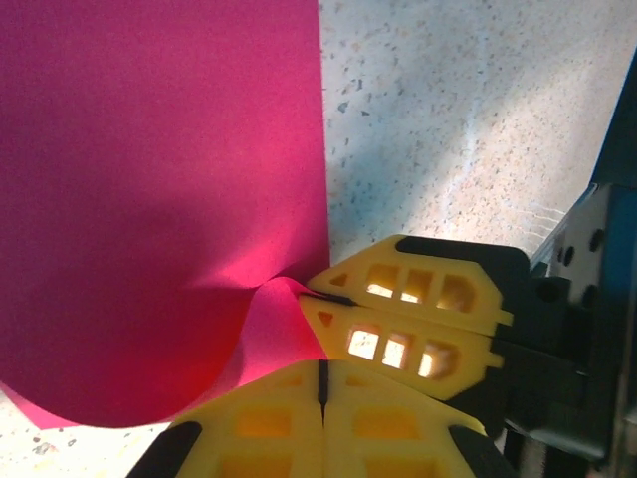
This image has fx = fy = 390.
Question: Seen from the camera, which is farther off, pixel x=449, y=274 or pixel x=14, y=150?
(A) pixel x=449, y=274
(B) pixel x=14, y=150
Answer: A

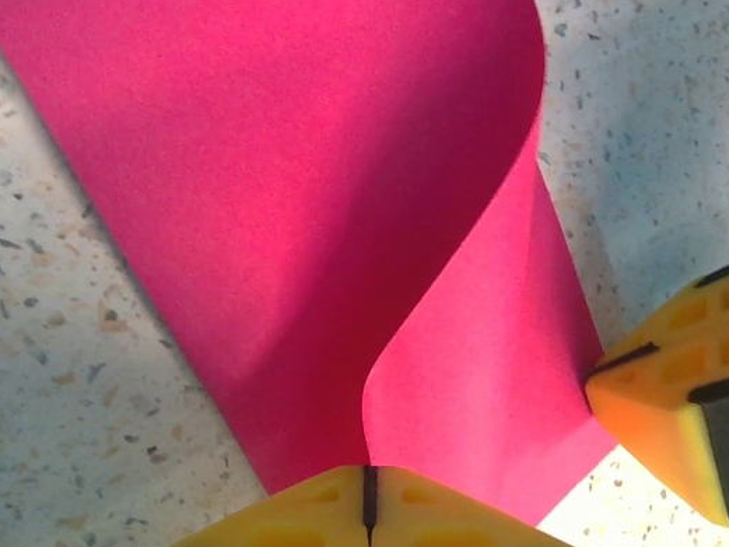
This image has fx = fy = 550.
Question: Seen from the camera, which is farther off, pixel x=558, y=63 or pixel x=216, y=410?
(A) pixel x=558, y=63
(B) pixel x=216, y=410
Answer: A

